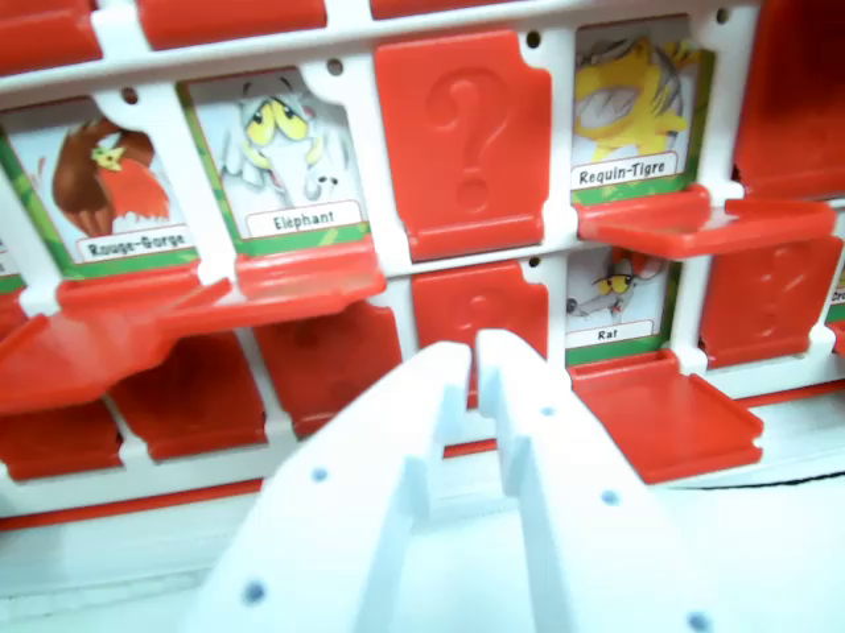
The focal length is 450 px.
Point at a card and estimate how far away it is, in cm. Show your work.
Position in the image: (277, 152)
Endpoints: (208, 173), (351, 147)
Size in the image = sqrt((351 - 208)**2 + (173 - 147)**2) = 145 px
Actual size ~ 2.6 cm
Depth = focal length * actual size / size in the image = 450 * 2.6 / 145 = 8.1 cm
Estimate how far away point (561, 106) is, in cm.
7.9
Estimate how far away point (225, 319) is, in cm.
6.0
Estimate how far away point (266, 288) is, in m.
0.073
